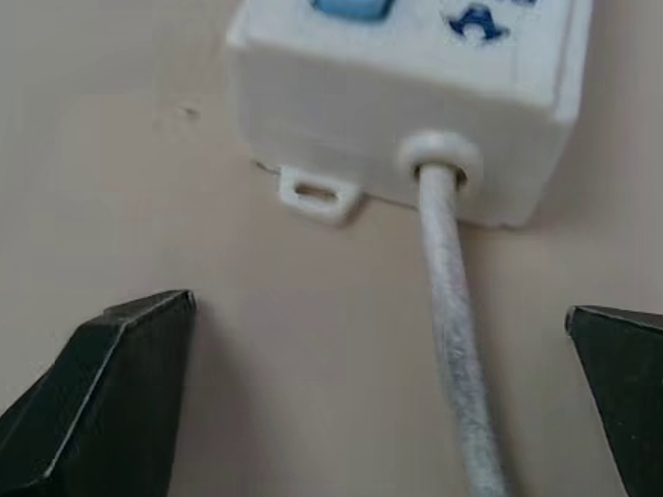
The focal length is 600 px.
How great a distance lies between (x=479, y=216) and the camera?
0.12 meters

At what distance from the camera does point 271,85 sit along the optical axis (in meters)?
0.11

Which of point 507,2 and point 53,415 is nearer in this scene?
point 53,415

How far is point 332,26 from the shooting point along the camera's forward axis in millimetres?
106

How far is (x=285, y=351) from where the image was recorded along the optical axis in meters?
0.11

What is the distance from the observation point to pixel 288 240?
0.400ft

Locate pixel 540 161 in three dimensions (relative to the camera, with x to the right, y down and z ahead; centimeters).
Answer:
(3.7, -1.5, 10.7)

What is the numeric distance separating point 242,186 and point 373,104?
36mm

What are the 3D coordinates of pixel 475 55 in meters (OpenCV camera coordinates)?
(0.025, -0.033, 0.103)

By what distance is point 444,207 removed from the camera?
0.361ft

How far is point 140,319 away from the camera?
0.08 m

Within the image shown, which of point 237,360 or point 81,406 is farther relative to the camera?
point 237,360

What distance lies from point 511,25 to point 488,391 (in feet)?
0.21

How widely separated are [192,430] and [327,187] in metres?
0.06

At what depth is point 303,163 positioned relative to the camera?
0.403 feet

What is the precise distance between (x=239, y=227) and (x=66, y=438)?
68 mm

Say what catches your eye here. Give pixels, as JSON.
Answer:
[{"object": "thin white cord", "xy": [463, 357]}]
